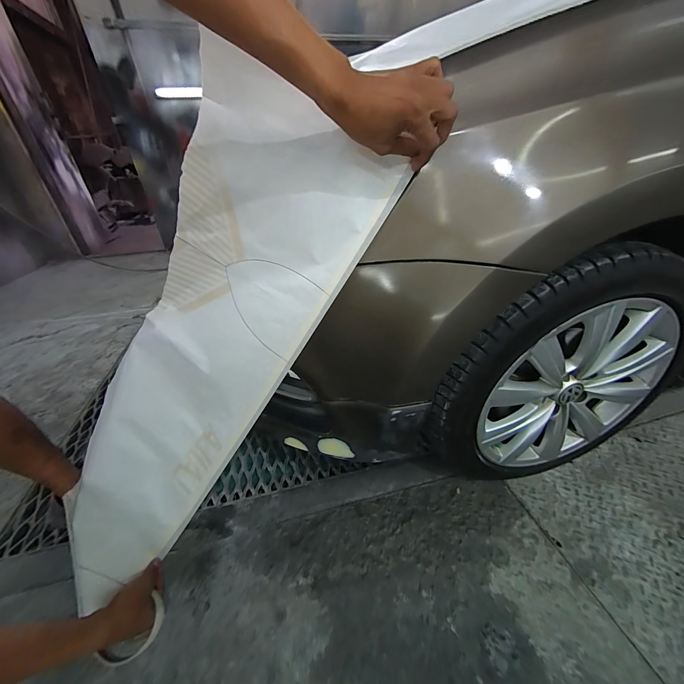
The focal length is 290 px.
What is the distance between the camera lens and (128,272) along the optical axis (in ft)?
7.071

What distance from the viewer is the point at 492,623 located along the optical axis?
1.664 feet

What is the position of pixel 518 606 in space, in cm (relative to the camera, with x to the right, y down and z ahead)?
(32.0, 47.8, 52.4)

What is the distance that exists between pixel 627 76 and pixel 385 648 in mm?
890

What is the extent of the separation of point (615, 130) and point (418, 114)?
0.320 meters

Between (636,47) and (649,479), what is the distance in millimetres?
897

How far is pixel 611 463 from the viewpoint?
775mm

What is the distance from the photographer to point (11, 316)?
1.631 meters

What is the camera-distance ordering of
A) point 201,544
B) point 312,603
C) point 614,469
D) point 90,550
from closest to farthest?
point 90,550
point 312,603
point 201,544
point 614,469

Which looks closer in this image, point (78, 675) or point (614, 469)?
point (78, 675)

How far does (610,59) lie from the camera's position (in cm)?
35.2

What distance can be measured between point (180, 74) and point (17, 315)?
1.894m

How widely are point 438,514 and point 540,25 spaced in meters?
0.863

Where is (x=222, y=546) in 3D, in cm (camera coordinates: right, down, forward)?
(-26.1, 44.6, 63.2)

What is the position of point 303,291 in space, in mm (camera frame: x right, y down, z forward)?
(-57, -76, 430)

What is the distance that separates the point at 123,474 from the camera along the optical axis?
1.627ft

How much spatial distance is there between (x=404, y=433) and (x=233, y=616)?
0.464 m

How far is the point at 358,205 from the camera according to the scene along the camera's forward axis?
1.290ft

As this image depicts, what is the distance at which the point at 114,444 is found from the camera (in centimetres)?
49.2

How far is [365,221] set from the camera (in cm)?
39.8

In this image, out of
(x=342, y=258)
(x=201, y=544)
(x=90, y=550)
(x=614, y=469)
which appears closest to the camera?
(x=342, y=258)

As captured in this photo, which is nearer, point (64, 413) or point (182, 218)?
point (182, 218)

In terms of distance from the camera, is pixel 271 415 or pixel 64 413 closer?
pixel 271 415
